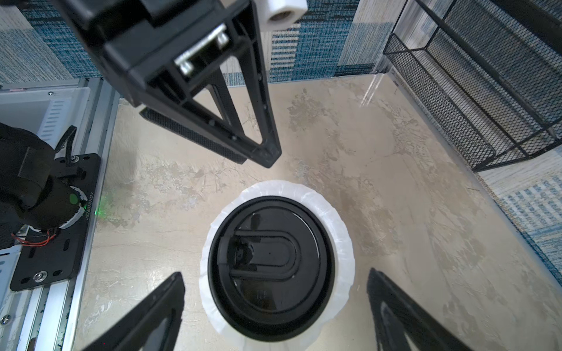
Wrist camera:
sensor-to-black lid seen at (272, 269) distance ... 5.3 in.
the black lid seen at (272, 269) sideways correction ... 0.2 in left.
